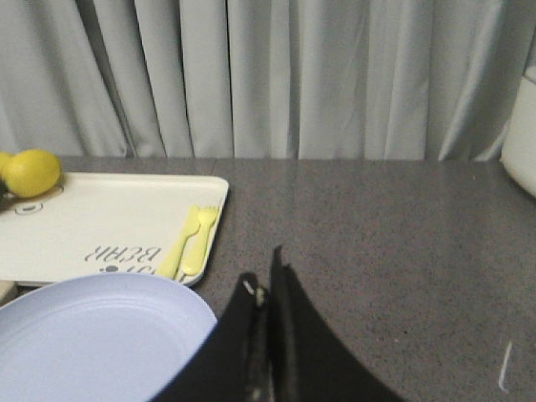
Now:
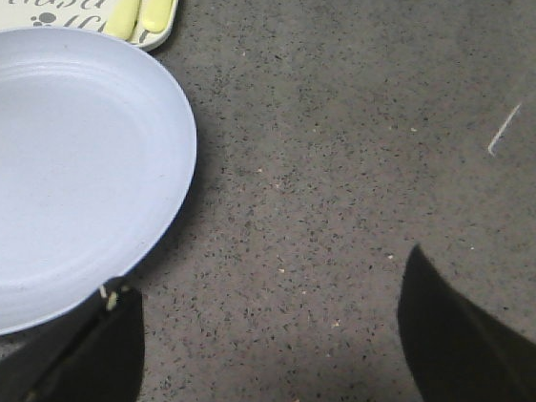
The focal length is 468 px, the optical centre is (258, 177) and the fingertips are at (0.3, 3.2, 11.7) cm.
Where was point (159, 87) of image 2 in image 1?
[195, 311]
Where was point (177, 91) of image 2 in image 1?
[209, 312]
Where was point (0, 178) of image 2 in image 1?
[67, 385]
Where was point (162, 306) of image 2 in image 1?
out of view
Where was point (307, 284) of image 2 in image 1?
out of view
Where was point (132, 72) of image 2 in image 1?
[174, 301]
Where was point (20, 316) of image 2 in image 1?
out of view
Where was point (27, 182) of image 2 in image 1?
[87, 388]
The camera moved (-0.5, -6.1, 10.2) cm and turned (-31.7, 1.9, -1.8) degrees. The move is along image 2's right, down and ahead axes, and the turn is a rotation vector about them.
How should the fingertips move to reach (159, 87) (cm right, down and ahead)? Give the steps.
In image 1: (195, 311)
Lens distortion: small
With the camera's turn undone = (195, 311) rotated by (31.7, -1.9, 1.8) degrees = (179, 43)
Parallax in y = 43 - 87 = -44 px
Pixels from centre = 43 - 177 = -134 px
Depth = (focal length * move down - pixels from centre * move ahead) / parallax = (468 * (-6.1) - (-134) * 10.2) / (-44) = (-2854.8 - (-1366.8)) / (-44) = -1488 / (-44) = 33.8 cm
Right of the camera = (x - centre x) * depth / focal length = (159 - 258) * 33.8 / 468 = -7.1 cm
Down from the camera = (y - centre y) * depth / focal length = (87 - 177) * 33.8 / 468 = -6.5 cm
From the fingertips = (right, down, depth) - fingertips = (-7.1, -6.5, 33.8) - (0.3, 3.2, 11.7) = (-7.4, -9.7, 22.1) cm
Would closing now pinch that exact spot? no
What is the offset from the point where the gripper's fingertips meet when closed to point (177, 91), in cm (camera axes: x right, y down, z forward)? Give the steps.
In image 1: (209, 312)
Lens distortion: small
With the camera's turn undone = (209, 312) rotated by (31.7, -1.9, 1.8) degrees = (193, 44)
Parallax in y = 44 - 91 = -47 px
Pixels from centre = 44 - 177 = -133 px
Depth = (focal length * move down - pixels from centre * move ahead) / parallax = (468 * (-6.1) - (-133) * 10.2) / (-47) = (-2854.8 - (-1356.6)) / (-47) = -1498.2 / (-47) = 31.9 cm
Right of the camera = (x - centre x) * depth / focal length = (177 - 258) * 31.9 / 468 = -5.5 cm
Down from the camera = (y - centre y) * depth / focal length = (91 - 177) * 31.9 / 468 = -5.9 cm
From the fingertips = (right, down, depth) - fingertips = (-5.5, -5.9, 31.9) - (0.3, 3.2, 11.7) = (-5.8, -9.1, 20.2) cm
Would closing now pinch that exact spot? no
